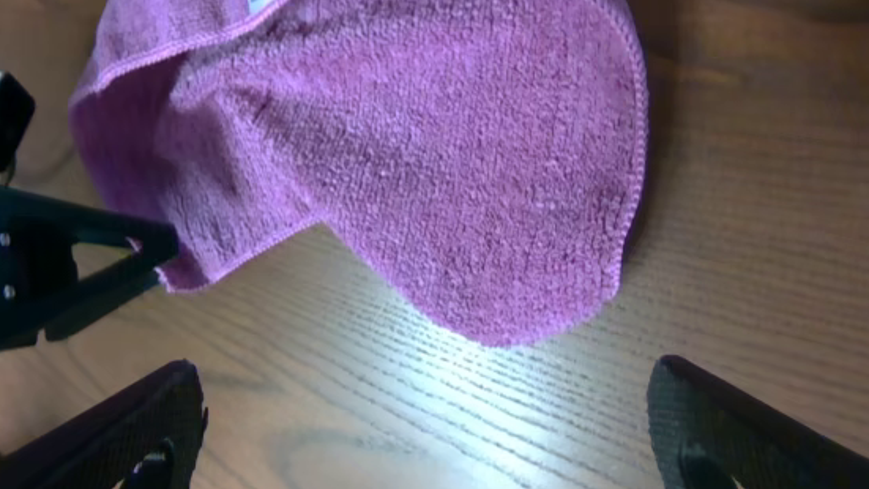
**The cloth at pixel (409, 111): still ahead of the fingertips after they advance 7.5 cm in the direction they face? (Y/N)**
Y.

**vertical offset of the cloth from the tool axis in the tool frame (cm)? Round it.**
2 cm up.

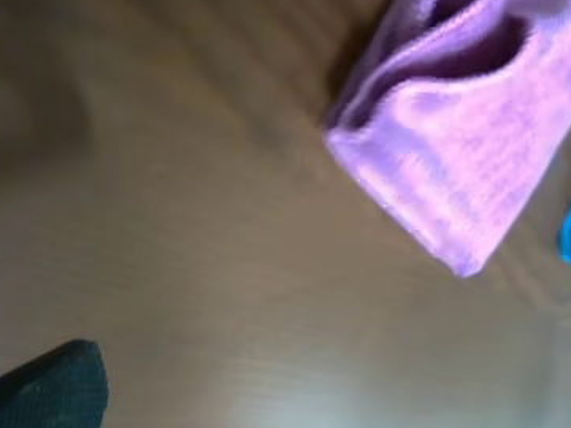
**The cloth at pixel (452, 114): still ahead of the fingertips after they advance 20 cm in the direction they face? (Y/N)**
N.

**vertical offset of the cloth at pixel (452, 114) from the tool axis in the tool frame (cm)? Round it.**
1 cm up.

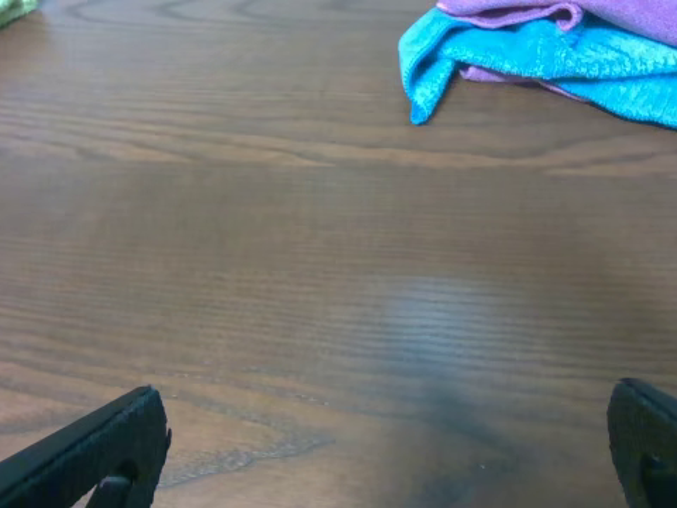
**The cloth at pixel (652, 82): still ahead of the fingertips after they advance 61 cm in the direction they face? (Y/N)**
N.

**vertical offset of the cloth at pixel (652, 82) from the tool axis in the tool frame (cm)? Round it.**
5 cm up.

